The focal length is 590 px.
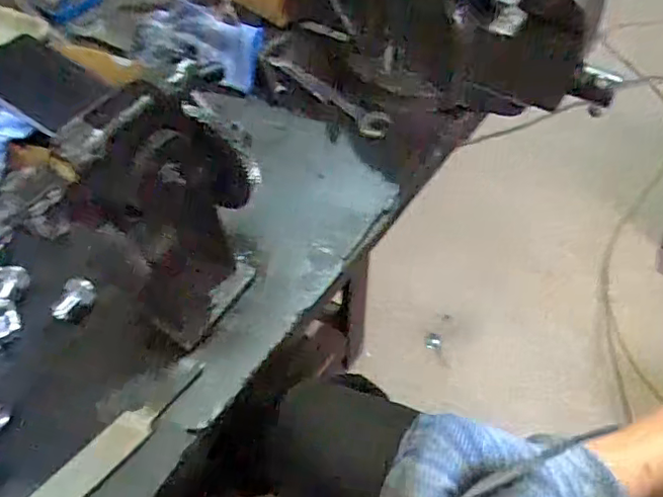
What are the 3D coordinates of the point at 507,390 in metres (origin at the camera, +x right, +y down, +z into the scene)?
(0.329, 0.267, 1.113)

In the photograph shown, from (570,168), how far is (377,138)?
915mm

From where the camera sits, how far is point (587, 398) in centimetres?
110.7

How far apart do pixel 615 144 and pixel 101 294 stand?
4.203ft

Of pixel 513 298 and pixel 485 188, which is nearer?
pixel 513 298

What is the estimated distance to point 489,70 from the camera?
57.7 cm

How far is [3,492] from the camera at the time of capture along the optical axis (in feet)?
1.19

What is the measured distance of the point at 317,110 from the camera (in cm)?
59.9

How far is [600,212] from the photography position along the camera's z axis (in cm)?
139.1

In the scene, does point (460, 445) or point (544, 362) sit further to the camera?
point (544, 362)

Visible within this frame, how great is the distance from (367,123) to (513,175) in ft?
2.66

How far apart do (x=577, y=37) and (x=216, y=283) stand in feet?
1.28

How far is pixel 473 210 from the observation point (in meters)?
1.32

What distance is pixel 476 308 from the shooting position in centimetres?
116.8

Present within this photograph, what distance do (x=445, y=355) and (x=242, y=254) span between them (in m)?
0.75

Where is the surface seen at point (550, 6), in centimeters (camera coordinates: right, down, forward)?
(18.3, -20.3, 51.0)

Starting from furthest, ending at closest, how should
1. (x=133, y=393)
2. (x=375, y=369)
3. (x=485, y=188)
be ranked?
(x=485, y=188) → (x=375, y=369) → (x=133, y=393)

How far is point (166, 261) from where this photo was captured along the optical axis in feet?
1.44

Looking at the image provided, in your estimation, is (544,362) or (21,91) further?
(544,362)

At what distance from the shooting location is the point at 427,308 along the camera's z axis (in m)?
1.14

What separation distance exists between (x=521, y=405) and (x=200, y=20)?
86.4 cm

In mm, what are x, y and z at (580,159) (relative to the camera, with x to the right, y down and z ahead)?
(558, -198, 1355)

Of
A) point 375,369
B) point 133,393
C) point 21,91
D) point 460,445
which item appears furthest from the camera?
point 375,369
